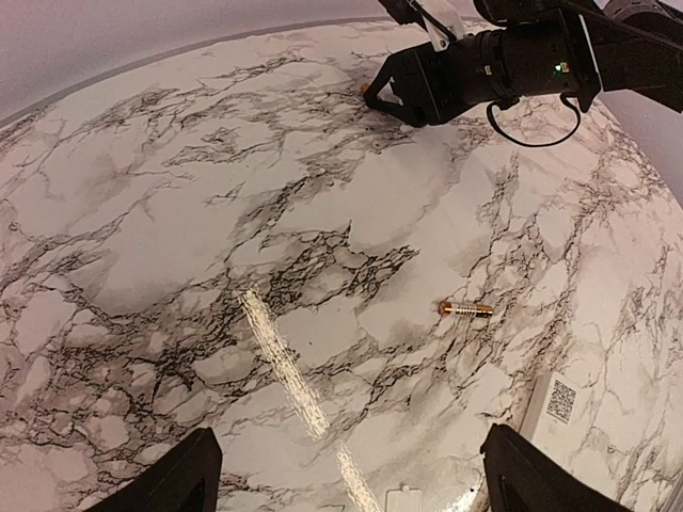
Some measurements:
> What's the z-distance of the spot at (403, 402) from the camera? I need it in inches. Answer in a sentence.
The estimated depth of the spot at (403, 402) from the camera is 9.0 in.
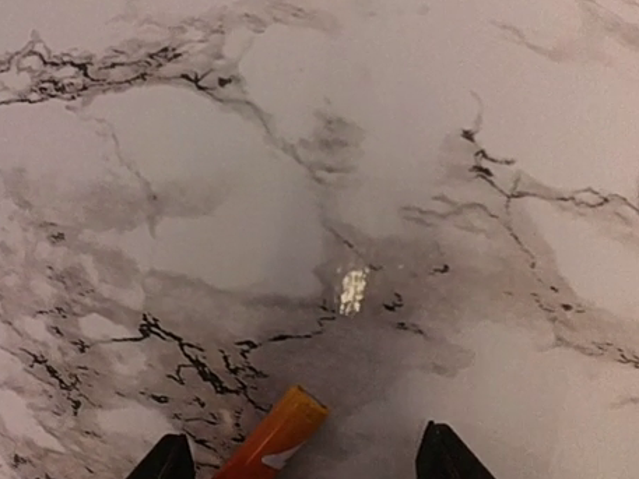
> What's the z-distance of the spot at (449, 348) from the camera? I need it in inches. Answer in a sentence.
The estimated depth of the spot at (449, 348) from the camera is 4.2 in.
